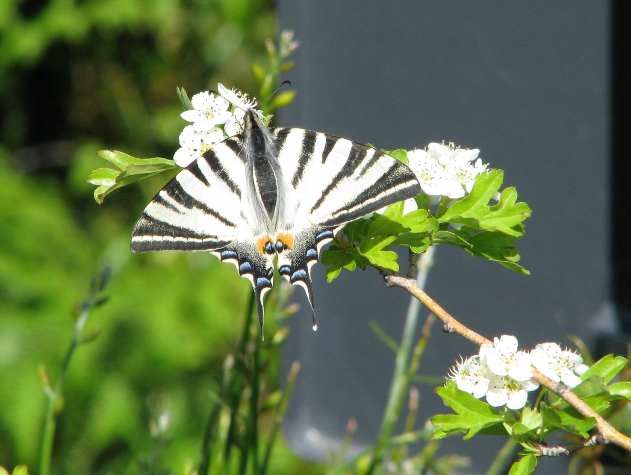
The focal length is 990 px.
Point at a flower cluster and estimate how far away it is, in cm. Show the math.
Location: (514, 370)
Opposite edges: (449, 378), (585, 365)
Size in pixels = sqrt((585 - 449)**2 + (378 - 365)**2) = 137 px
Actual size ~ 2.9 cm
Distance from the camera = focal length * actual size / size in pixels = 990 * 2.9 / 137 = 21.0 cm
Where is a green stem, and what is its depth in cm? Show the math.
Location: (400, 368)
Opposite edges: (372, 472), (431, 247)
Size in pixels = sqrt((431 - 372)**2 + (472 - 247)**2) = 233 px
Actual size ~ 6.5 cm
Distance from the camera = focal length * actual size / size in pixels = 990 * 6.5 / 233 = 27.6 cm
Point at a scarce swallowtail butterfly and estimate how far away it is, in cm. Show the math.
Location: (270, 200)
Opposite edges: (134, 230), (411, 172)
Size in pixels = sqrt((411 - 134)**2 + (230 - 172)**2) = 283 px
Actual size ~ 7.1 cm
Distance from the camera = focal length * actual size / size in pixels = 990 * 7.1 / 283 = 24.8 cm
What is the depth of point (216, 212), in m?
0.253
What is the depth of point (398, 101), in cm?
37.0
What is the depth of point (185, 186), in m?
0.241
